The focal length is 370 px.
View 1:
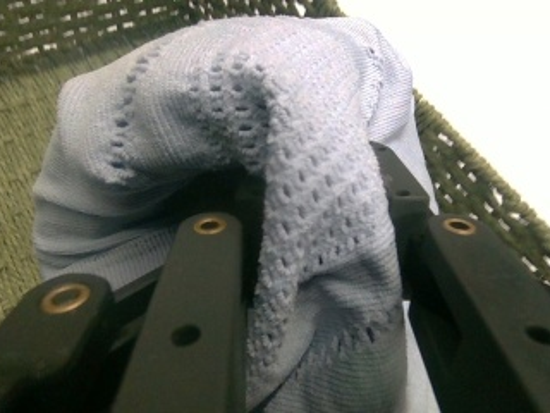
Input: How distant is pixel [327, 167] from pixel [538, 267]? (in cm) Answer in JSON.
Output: {"answer_cm": 13.9}
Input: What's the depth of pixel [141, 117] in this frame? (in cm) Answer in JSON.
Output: {"answer_cm": 8.5}
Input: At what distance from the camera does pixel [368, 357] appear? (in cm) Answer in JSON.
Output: {"answer_cm": 7.9}
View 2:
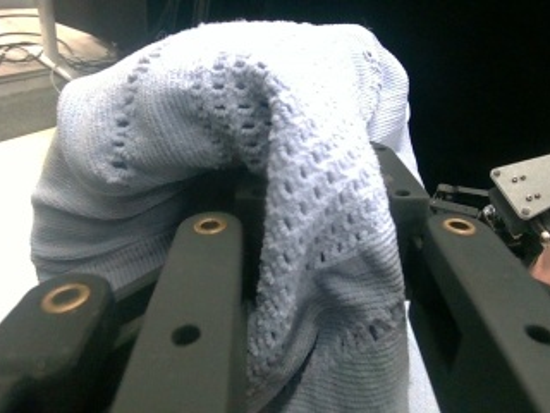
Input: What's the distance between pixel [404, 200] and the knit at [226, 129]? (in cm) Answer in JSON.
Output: {"answer_cm": 4.3}
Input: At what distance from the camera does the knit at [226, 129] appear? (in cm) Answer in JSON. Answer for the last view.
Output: {"answer_cm": 8.4}
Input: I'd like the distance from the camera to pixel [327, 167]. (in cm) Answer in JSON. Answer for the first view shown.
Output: {"answer_cm": 7.2}
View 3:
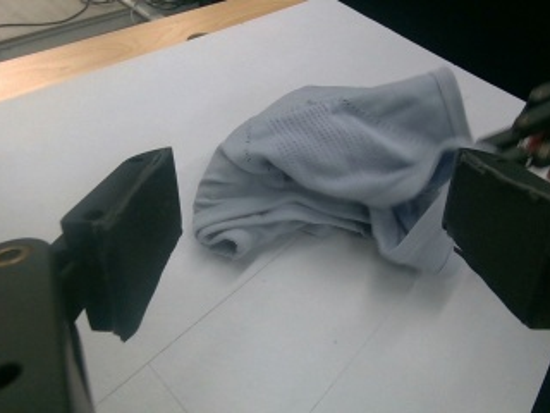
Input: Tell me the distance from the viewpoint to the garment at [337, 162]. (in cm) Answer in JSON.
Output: {"answer_cm": 27.5}
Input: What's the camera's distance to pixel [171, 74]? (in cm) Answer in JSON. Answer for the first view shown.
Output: {"answer_cm": 8.2}
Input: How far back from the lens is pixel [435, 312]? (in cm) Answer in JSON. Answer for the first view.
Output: {"answer_cm": 7.4}
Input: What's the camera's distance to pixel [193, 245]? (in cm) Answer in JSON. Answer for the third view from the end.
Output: {"answer_cm": 7.3}
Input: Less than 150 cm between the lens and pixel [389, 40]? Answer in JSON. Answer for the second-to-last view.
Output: {"answer": true}
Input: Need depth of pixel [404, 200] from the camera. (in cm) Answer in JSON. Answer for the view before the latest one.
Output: {"answer_cm": 8.3}
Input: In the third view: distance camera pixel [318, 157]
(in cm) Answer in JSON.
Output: {"answer_cm": 27.4}
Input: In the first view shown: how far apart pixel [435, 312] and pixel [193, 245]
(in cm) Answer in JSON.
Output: {"answer_cm": 5.0}
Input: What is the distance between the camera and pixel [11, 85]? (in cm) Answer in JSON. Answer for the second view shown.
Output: {"answer_cm": 160.7}
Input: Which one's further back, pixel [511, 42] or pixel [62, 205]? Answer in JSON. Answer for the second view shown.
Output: {"answer": "pixel [511, 42]"}
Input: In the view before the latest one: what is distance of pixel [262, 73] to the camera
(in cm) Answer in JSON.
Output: {"answer_cm": 7.8}
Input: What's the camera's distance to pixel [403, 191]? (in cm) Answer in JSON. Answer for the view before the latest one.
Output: {"answer_cm": 8.7}
